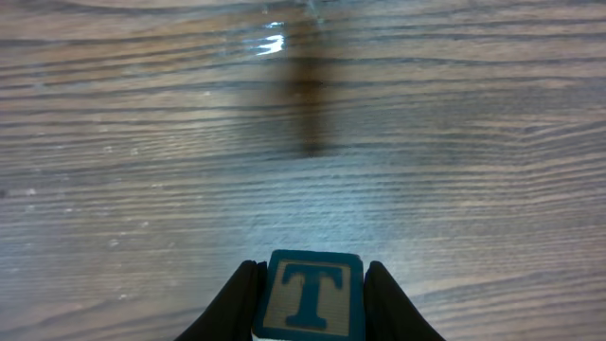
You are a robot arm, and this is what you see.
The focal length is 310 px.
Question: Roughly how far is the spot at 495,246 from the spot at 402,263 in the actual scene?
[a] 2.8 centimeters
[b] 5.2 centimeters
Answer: [b] 5.2 centimeters

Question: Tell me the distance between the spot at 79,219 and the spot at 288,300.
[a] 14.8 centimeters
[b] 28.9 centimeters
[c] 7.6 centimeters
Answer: [a] 14.8 centimeters

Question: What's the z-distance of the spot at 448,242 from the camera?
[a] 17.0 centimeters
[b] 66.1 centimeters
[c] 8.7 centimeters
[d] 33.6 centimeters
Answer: [a] 17.0 centimeters

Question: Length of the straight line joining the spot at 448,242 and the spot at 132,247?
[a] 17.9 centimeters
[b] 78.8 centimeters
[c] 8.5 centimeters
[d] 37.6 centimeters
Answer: [a] 17.9 centimeters

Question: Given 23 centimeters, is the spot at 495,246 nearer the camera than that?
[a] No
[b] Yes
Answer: [b] Yes

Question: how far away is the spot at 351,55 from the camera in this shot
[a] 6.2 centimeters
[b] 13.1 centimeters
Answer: [b] 13.1 centimeters

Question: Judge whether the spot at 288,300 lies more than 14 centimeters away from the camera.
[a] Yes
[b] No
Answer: [b] No

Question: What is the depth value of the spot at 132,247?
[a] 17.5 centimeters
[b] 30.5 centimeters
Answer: [a] 17.5 centimeters

